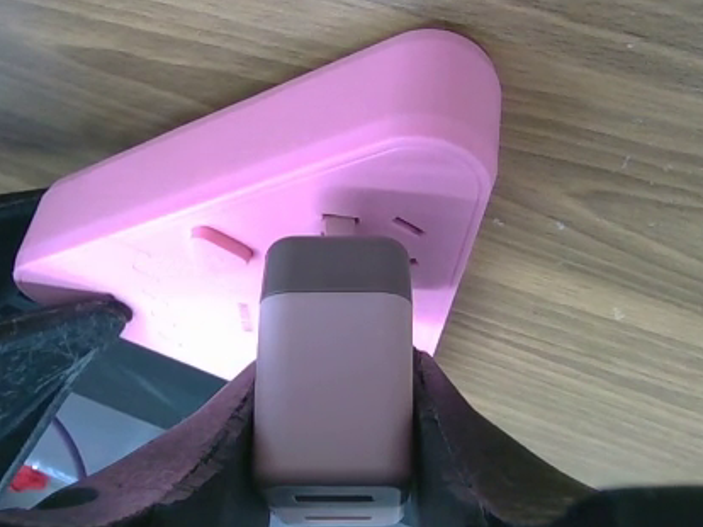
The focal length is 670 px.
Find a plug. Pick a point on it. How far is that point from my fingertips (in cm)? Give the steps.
Where the fingertips would meet: at (343, 367), depth ~ 14.9 cm
Plug: at (333, 361), depth ~ 11.1 cm
Ahead = object depth - fingertip depth = 11.1 - 14.9 = -3.8 cm
Right of the fingertips ~ 0.0 cm
Down from the fingertips ~ -0.6 cm
Distance = sqrt(ahead**2 + right**2 + down**2) = sqrt((-3.8)**2 + 0.0**2 + (-0.6)**2) = 3.8 cm
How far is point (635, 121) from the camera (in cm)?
13.7
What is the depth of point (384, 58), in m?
0.133
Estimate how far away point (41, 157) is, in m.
0.233
